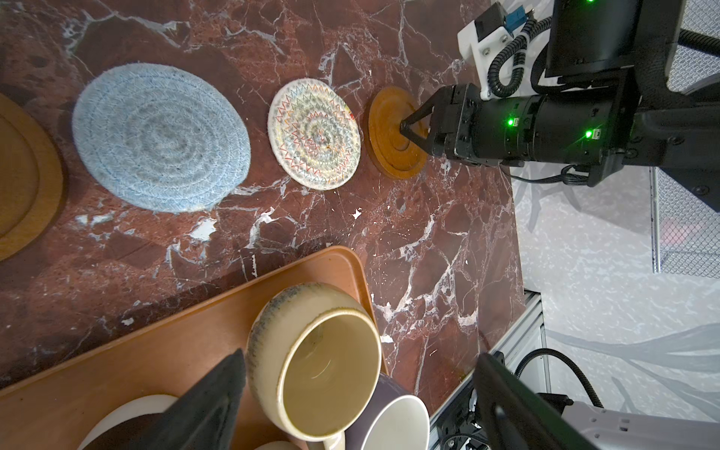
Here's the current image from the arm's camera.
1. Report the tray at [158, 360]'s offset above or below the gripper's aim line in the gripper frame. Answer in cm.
Move the gripper 8.5 centimeters down.
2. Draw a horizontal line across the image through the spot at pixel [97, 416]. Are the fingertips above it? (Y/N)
Y.
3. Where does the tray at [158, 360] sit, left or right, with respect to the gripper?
Left, I think.
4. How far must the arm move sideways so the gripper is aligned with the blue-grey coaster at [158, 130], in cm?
Roughly 14.8 centimeters to the left.
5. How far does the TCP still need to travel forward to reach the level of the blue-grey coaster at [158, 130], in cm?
13.9 centimeters ahead.
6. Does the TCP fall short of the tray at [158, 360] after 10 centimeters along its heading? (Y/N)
N
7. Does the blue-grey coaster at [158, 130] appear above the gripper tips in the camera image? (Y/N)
Y.
